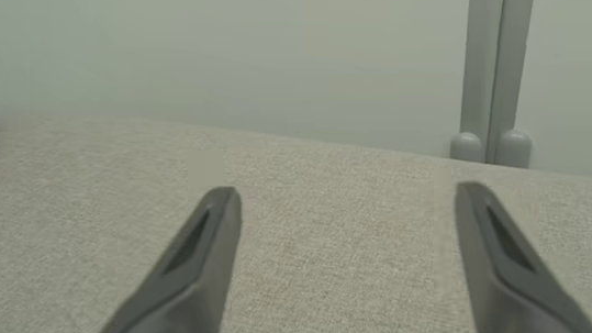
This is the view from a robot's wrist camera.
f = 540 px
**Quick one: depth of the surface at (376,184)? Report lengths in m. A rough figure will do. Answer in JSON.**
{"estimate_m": 0.36}

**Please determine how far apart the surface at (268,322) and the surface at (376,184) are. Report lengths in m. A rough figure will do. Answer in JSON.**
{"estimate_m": 0.14}

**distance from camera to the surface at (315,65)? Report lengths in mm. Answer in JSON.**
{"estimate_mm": 694}

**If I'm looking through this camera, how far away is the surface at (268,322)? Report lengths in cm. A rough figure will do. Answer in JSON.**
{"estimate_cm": 25}

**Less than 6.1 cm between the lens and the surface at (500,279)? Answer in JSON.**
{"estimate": false}

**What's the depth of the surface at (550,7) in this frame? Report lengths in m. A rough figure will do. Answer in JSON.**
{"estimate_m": 0.56}

